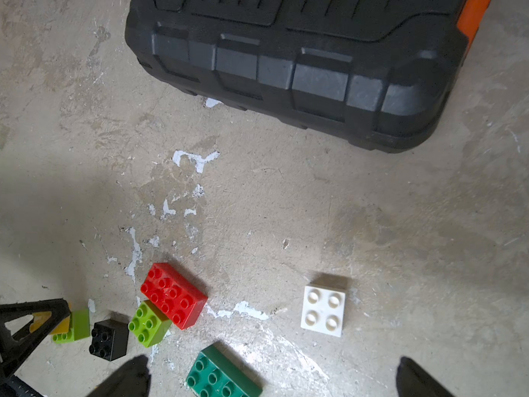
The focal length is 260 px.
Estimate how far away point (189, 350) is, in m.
0.262
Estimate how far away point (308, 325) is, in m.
0.202
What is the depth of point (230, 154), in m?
0.267
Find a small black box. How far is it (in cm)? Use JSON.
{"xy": [110, 331], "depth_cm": 27.5}
